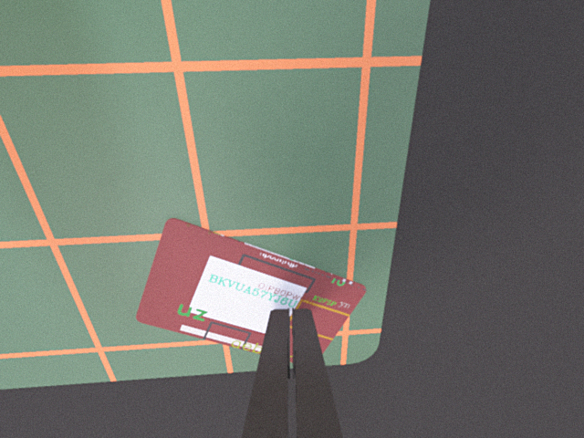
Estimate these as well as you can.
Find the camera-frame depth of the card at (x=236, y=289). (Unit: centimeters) Close to 12.2 centimeters.
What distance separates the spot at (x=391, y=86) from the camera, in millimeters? Depth: 92 millimeters.
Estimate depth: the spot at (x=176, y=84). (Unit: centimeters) It's about 8.8 centimeters away.
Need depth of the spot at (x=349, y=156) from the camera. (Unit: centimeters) Maybe 10.1 centimeters.
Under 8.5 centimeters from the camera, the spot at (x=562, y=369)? no
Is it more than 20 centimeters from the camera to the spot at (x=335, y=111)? no
